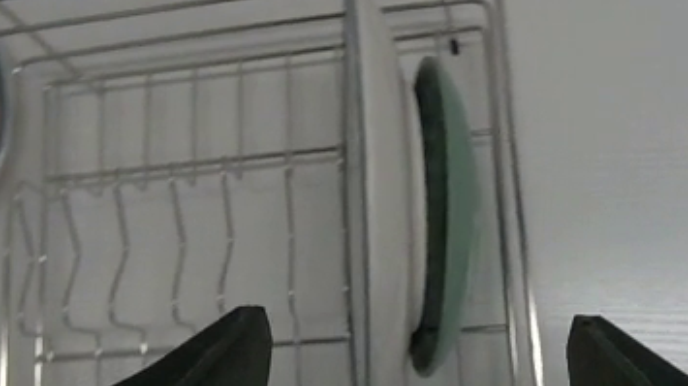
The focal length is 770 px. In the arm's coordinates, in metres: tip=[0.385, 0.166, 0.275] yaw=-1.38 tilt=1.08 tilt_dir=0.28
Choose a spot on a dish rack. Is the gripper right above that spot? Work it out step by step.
Dish rack: pixel (169, 191)
Going straight down, the gripper lands at: (507, 369)
Offset right in the picture ≈ -0.205 m
Offset up in the picture ≈ 0.111 m
Picture right, in the arm's axes = (cos(yaw), sin(yaw)) = (cos(-1.38), sin(-1.38)) = (0.190, -0.982)
Picture up, in the arm's axes = (-sin(yaw), cos(yaw)) = (0.982, 0.190)
Move = offset right · picture right + offset up · picture up = -0.205 · (0.190, -0.982) + 0.111 · (0.982, 0.190) = (0.070, 0.222) m
New position = tip + move = (0.385, 0.166) + (0.070, 0.222) = (0.455, 0.388) m
Length of the move = √(0.070² + 0.222²) = 0.233 m
Lined up (within 0.02 m)? 0.233 ≥ 0.02, so no
